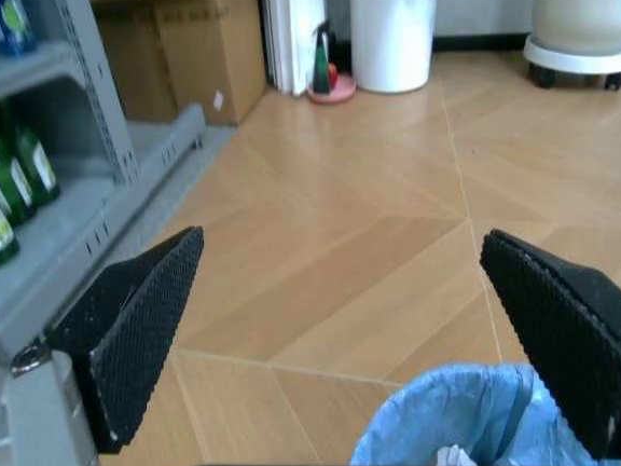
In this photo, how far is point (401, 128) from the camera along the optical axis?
48.98 inches

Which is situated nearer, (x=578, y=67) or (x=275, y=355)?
(x=275, y=355)

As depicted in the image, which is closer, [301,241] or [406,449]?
[406,449]

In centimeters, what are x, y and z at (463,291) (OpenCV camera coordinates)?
(31.2, 9.0, 70.3)

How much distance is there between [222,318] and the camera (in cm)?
71.3

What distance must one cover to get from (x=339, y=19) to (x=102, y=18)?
3.590 ft

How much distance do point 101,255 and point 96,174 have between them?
183 mm

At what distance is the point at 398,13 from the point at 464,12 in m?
0.64

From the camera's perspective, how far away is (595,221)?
0.81m

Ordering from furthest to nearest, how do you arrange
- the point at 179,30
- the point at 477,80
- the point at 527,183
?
1. the point at 477,80
2. the point at 179,30
3. the point at 527,183

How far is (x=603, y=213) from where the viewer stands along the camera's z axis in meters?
0.83

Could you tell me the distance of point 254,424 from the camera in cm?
55.8

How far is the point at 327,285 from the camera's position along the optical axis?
29.39 inches

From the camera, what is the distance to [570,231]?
798 millimetres

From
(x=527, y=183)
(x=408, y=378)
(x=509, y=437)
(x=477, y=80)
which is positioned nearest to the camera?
(x=509, y=437)

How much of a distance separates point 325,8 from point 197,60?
0.58 metres

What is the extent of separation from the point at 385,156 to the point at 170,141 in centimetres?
67.6

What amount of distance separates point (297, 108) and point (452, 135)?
2.034ft

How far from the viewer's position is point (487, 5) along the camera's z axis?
5.639 feet

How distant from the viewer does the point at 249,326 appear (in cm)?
69.4

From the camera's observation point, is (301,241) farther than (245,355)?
Yes

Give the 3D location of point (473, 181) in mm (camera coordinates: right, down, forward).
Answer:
(462, -109, 973)

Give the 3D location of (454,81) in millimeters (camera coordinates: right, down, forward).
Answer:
(639, -503, 1527)
